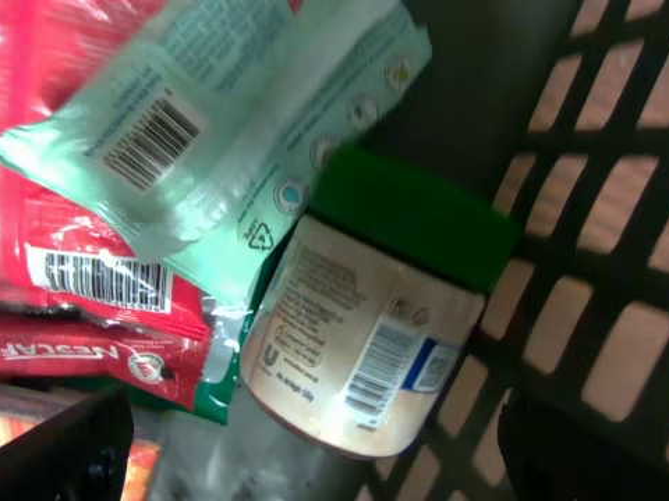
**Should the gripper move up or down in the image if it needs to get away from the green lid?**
Down

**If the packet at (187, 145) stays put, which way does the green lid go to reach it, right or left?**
Left

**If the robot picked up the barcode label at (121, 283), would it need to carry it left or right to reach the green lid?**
Right

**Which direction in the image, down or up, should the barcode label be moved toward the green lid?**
Up

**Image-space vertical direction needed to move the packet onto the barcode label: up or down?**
Down

